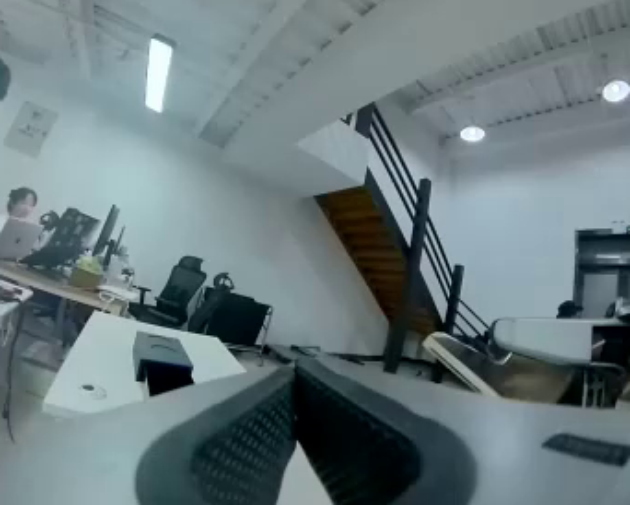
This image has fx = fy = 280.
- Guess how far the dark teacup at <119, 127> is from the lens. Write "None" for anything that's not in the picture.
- None
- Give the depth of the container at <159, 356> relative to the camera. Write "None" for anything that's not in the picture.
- 2.6 ft
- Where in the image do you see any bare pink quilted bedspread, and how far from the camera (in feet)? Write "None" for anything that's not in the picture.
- None
